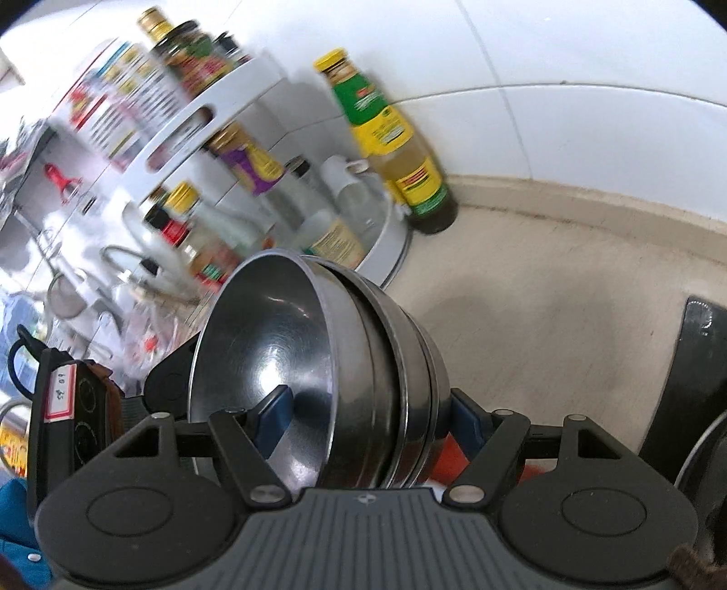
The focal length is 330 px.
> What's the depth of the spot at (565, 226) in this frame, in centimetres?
approximately 32.9 cm
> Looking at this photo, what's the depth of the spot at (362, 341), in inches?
approximately 4.0 in
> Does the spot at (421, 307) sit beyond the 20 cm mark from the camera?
yes
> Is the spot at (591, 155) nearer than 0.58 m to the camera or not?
yes
